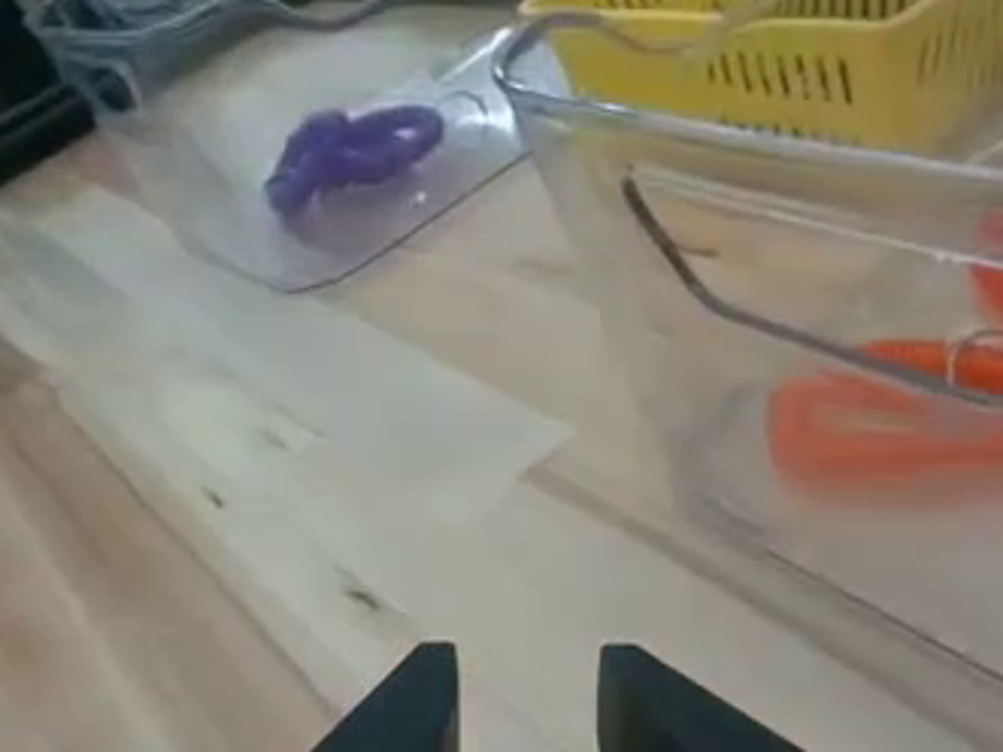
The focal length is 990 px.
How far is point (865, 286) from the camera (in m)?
0.26
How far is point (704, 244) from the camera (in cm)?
30.4
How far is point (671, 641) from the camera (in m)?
0.20
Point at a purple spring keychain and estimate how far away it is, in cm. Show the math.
Position in the image: (346, 150)
Opposite edges: (268, 179), (438, 113)
Span in the image = √((438 − 268)² + (179 − 113)²) = 182 px
Real span ≈ 7.8 cm
Distance = focal length × real span / span in the image = 990 × 7.8 / 182 = 42.4 cm
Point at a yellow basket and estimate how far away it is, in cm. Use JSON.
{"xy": [892, 47], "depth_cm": 25.4}
